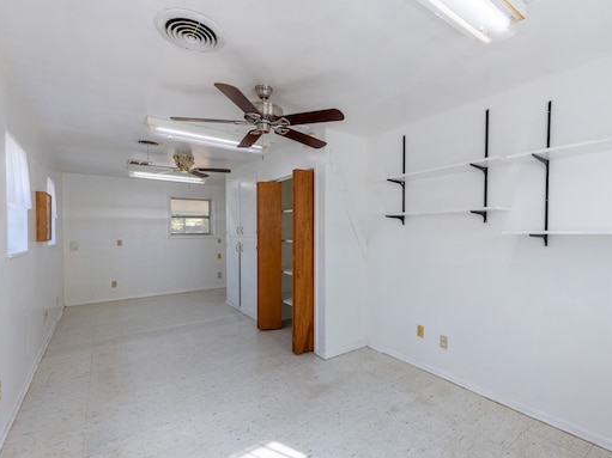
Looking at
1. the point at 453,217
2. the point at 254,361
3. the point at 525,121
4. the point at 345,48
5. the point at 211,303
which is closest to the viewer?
the point at 345,48

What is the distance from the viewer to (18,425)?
2254 millimetres

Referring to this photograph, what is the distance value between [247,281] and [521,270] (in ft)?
12.3

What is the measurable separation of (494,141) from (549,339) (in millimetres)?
1501

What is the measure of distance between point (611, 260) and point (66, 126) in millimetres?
4649

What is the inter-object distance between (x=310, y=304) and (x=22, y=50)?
9.51 feet

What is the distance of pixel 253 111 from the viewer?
6.79 ft

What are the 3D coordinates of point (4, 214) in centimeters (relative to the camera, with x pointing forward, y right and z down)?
(225, -201, -9)

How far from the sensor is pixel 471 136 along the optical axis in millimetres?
2633

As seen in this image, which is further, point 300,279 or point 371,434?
point 300,279

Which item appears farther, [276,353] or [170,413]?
[276,353]

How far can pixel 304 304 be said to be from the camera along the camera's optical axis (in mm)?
3390

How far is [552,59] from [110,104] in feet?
10.6

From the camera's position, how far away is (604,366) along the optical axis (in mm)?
1900

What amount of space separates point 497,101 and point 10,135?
11.9 feet

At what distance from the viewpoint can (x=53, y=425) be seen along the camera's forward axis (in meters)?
2.26

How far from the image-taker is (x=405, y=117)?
116 inches

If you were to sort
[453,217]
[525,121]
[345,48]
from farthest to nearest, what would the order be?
[453,217] > [525,121] > [345,48]

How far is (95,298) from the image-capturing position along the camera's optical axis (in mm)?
6076

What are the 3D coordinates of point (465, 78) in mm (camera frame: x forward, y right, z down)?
(2193, 1098, -1034)

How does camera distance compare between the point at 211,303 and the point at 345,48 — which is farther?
the point at 211,303

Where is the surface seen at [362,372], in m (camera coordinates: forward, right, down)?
(2.97, 0.53, 1.35)

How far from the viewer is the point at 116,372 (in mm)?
3085
